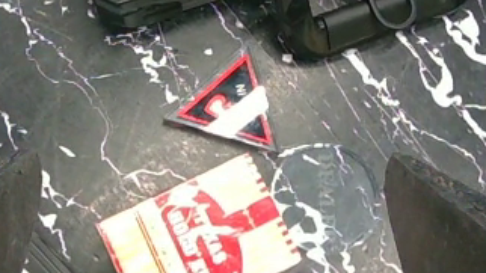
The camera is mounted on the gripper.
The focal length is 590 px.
Fingertips to the red triangular card: how far? Tell me briefly.
Looks like 199 millimeters.
you're the gripper. is the case handle less than 400 millimeters from your fingertips?
Yes
